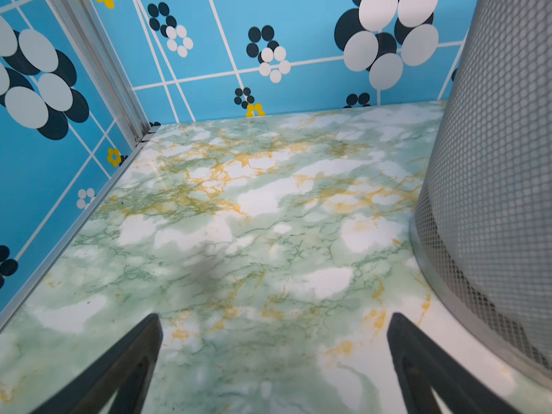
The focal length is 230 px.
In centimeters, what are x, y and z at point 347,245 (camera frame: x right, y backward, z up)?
(6.6, -21.7, -3.3)

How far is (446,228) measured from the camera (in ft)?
0.548

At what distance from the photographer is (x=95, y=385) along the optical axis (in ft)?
0.209

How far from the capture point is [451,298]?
17.0 cm

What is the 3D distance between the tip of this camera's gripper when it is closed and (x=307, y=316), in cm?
9.2

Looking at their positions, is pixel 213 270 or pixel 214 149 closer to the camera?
pixel 213 270

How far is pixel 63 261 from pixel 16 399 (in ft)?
0.385

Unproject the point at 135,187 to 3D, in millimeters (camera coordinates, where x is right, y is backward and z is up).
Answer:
(-198, -319, 26)

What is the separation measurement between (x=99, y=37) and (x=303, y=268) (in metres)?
0.459

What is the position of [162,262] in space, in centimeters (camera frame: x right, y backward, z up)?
(-11.1, -22.6, -5.0)

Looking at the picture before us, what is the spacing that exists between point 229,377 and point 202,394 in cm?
1.9

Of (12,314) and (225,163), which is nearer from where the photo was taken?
(12,314)

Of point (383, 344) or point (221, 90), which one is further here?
point (221, 90)

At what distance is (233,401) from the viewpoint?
0.151m

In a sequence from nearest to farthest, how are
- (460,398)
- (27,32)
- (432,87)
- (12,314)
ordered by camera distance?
1. (460,398)
2. (12,314)
3. (27,32)
4. (432,87)

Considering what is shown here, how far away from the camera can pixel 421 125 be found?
337 millimetres

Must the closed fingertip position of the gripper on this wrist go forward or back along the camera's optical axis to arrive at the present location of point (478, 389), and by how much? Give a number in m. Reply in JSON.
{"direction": "back", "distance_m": 0.034}

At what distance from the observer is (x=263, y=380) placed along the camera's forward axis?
6.18 inches

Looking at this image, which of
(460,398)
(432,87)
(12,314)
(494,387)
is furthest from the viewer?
(432,87)

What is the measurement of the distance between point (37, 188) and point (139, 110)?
22.7 centimetres

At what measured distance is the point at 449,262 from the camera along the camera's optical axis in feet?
0.556

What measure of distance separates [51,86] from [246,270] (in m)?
0.349

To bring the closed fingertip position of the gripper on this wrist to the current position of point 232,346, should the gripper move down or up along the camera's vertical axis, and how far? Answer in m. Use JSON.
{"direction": "down", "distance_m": 0.049}

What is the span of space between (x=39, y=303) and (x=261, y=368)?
215 millimetres

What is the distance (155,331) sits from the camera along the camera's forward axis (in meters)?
0.095

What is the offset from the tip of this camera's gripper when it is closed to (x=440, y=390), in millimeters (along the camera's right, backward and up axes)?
(49, 28, -4)

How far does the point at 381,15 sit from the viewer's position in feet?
1.132
